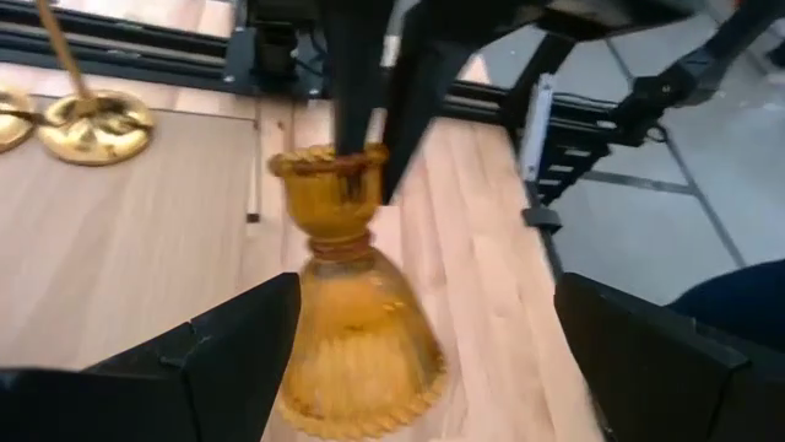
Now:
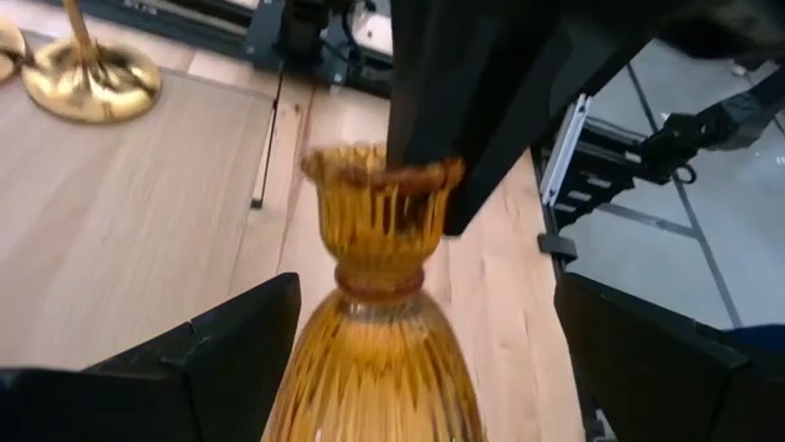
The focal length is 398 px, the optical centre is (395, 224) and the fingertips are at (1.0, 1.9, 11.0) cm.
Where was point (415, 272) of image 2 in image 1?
[363, 233]
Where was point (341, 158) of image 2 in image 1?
[296, 156]
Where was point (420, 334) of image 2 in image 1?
[378, 283]
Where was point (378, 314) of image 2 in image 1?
[341, 271]
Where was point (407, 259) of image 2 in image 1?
[355, 224]
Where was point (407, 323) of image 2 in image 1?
[366, 275]
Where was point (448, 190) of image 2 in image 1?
[378, 168]
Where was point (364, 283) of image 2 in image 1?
[327, 247]
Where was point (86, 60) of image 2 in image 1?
[89, 111]
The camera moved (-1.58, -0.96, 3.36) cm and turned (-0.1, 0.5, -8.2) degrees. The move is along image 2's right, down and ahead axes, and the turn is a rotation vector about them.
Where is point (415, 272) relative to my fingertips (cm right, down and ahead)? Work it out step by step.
In image 1: (363, 233)
Lens distortion: small
With the camera's turn undone = (363, 233) rotated by (0.1, -0.5, 8.2) degrees = (359, 227)
Disparity in x = 359 − 415 = -56 px
Pixels from centre = 359 − 395 = -36 px
Depth = (focal length × move right − pixels from centre × move ahead) / disparity = (398 × (-1.58) − (-36) × 3.36) / (-56) = (-628.84 − (-120.96)) / (-56) = -507.88 / (-56) = 9.1 cm
Right of the camera = (x − centre x) × depth / focal length = (415 − 395) × 9.1 / 398 = 0.5 cm
Down from the camera = (y − centre y) × depth / focal length = (272 − 224) × 9.1 / 398 = 1.1 cm
Offset = (right, down, depth) − fingertips = (0.5, 1.1, 9.1) − (1.0, 1.9, 11.0) = (-0.5, -0.8, -1.9) cm
Between the fingers? maybe
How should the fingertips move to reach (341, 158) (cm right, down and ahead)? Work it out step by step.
In image 1: (296, 156)
Lens distortion: small
With the camera's turn undone = (296, 156) rotated by (0.1, -0.5, 8.2) degrees = (303, 141)
Disparity in x = 303 − 341 = -38 px
Pixels from centre = 303 − 395 = -92 px
Depth = (focal length × move right − pixels from centre × move ahead) / disparity = (398 × (-1.58) − (-92) × 3.36) / (-38) = (-628.84 − (-309.12)) / (-38) = -319.72 / (-38) = 8.4 cm
Right of the camera = (x − centre x) × depth / focal length = (341 − 395) × 8.4 / 398 = -1.1 cm
Down from the camera = (y − centre y) × depth / focal length = (158 − 224) × 8.4 / 398 = -1.4 cm
Offset = (right, down, depth) − fingertips = (-1.1, -1.4, 8.4) − (1.0, 1.9, 11.0) = (-2.1, -3.3, -2.6) cm
Between the fingers? no
